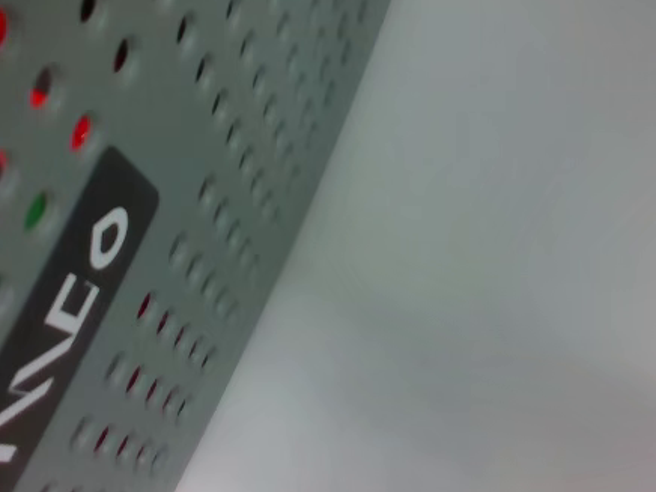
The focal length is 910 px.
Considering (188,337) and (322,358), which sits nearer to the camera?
(188,337)

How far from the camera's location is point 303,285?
210 mm

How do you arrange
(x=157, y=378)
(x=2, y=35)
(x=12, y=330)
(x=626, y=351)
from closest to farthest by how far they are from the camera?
(x=2, y=35), (x=12, y=330), (x=157, y=378), (x=626, y=351)

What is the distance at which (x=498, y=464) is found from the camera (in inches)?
7.69

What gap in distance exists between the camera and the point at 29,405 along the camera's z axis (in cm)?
11.2

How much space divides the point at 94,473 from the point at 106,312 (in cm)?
3.3

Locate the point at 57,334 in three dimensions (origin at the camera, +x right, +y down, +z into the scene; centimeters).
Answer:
(-3.3, 1.1, 11.2)

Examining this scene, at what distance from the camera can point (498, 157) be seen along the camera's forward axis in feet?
0.706

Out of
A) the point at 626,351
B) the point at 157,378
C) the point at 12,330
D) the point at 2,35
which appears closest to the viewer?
the point at 2,35

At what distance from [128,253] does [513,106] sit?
0.124 meters

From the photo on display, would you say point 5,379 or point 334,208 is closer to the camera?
point 5,379

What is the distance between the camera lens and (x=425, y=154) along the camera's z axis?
0.217 meters

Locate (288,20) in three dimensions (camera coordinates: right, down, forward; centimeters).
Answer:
(-0.6, -3.7, 14.8)

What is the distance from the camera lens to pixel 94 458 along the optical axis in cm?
13.9

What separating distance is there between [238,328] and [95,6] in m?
0.105

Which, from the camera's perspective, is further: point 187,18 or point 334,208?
point 334,208

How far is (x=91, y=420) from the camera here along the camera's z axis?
13.2 cm

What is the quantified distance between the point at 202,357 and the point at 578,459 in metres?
0.082

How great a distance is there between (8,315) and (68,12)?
0.034m

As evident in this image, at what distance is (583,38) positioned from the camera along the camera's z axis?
22.2 cm

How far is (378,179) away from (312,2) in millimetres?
65

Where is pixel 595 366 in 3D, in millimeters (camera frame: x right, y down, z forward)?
(56, 25, 200)

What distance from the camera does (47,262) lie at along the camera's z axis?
0.103 meters
